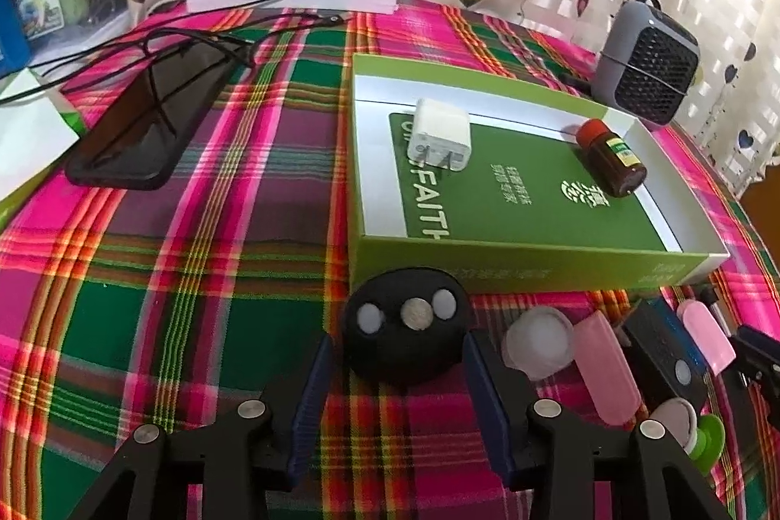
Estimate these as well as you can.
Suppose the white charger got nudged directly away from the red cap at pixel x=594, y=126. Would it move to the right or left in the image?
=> left
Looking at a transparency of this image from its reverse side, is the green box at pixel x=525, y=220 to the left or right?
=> left
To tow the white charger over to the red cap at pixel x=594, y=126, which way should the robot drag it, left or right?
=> right
